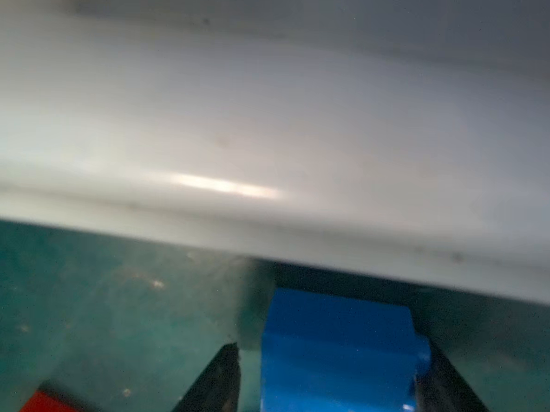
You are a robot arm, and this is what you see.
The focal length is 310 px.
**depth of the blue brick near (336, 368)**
81 mm

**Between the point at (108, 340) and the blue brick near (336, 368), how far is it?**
84 mm

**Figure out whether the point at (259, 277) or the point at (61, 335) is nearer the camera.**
the point at (259, 277)

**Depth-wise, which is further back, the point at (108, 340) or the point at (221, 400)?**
the point at (108, 340)

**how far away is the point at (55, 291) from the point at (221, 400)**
67 mm

